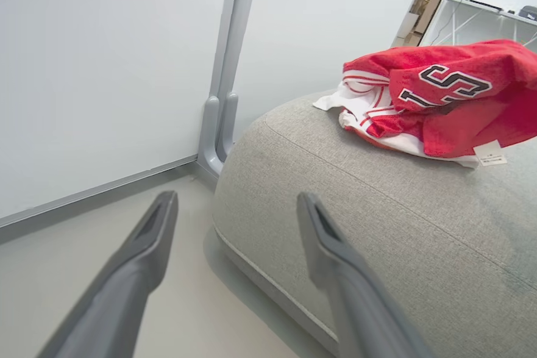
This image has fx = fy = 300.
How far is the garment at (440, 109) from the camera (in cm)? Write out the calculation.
Actual span ≈ 13.6 cm
Endpoints: (436, 45), (444, 159)
Apparent span = √((444 − 436)² + (159 − 45)²) = 114 px
Depth = focal length × actual span / apparent span = 300 × 13.6 / 114 = 35.8 cm
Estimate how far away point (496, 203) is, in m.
0.335
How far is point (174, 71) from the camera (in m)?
0.596
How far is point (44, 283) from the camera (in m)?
0.509
